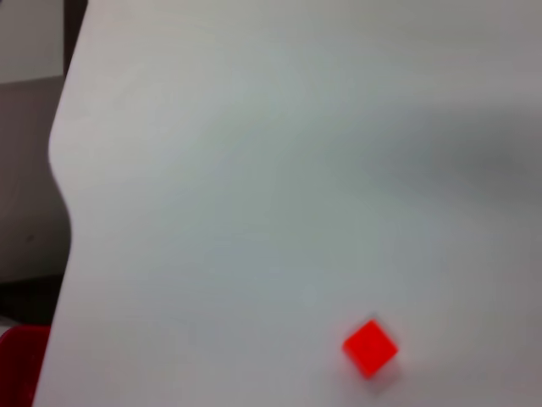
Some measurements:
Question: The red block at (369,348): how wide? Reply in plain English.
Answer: Approximately 17 mm.

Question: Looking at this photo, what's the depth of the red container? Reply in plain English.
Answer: That's 648 mm.

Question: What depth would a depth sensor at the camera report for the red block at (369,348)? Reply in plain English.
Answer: 205 mm, roughly.

